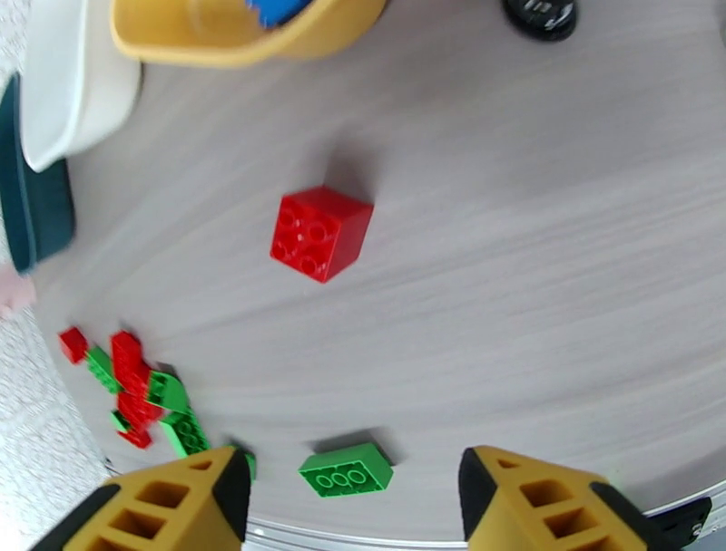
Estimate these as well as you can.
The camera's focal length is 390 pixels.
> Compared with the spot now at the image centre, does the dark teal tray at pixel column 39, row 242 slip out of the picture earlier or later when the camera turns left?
later
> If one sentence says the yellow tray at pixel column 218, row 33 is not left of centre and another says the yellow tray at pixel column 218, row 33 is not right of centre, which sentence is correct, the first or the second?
the second
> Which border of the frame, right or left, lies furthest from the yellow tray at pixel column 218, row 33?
right
